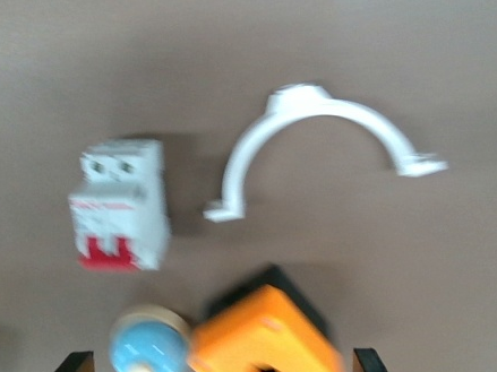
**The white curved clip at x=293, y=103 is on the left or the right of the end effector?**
Right

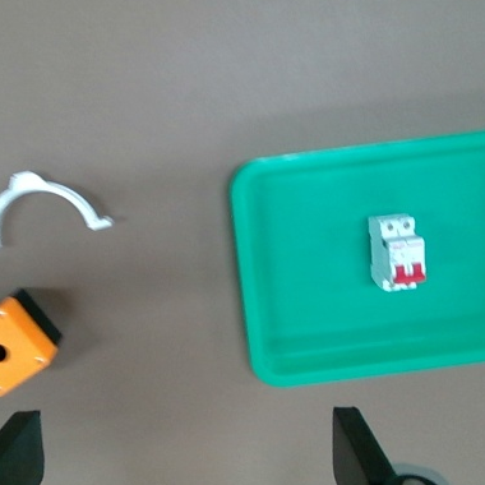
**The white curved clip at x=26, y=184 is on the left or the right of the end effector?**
Left

